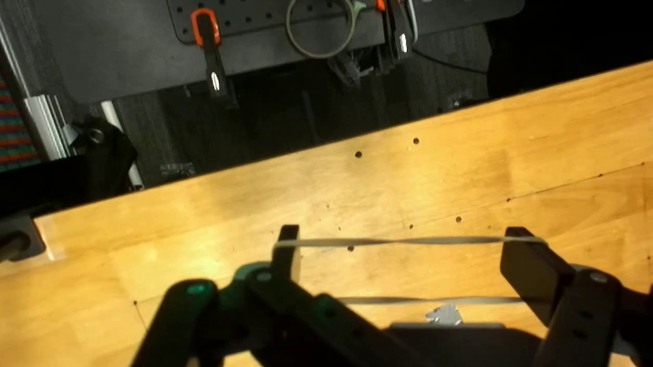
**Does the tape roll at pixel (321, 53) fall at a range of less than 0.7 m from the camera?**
yes

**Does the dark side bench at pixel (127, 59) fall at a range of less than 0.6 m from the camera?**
yes

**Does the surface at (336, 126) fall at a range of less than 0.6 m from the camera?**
no

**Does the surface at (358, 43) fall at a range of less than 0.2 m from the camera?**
no

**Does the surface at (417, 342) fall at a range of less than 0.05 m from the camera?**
no

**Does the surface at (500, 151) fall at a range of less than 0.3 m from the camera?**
no

